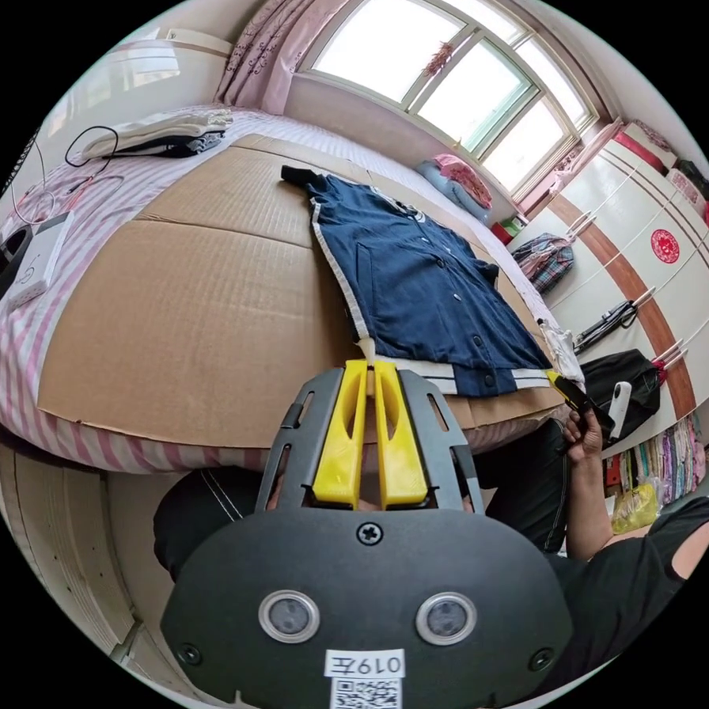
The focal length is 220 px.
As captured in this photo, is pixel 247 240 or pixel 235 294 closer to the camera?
pixel 235 294

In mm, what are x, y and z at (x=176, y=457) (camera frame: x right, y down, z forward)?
(-203, 114, 188)

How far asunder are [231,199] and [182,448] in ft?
1.637

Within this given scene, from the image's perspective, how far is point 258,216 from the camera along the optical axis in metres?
0.394

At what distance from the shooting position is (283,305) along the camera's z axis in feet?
1.033

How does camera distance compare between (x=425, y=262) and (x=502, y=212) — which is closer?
(x=425, y=262)

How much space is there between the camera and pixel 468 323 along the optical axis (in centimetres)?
51.2

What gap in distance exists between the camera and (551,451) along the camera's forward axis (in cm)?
54.0

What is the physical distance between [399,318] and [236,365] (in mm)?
278

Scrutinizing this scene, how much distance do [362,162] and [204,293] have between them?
1601 millimetres

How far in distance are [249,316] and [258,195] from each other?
38.3 centimetres

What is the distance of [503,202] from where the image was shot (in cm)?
261.9

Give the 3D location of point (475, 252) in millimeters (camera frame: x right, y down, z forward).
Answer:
(672, -582, 1068)

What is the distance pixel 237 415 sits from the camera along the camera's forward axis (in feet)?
0.709

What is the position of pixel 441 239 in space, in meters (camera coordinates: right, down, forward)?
(0.350, -0.474, 0.804)

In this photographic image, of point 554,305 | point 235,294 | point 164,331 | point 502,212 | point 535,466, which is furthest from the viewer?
point 502,212

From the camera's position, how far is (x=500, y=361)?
1.637 ft

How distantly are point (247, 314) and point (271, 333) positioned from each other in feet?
0.144

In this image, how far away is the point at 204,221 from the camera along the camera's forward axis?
1.060 feet

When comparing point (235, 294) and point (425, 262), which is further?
point (425, 262)

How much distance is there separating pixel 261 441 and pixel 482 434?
43.3 cm

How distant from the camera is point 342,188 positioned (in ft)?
2.177

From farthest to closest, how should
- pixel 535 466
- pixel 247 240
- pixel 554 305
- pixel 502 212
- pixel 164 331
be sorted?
1. pixel 502 212
2. pixel 554 305
3. pixel 535 466
4. pixel 247 240
5. pixel 164 331
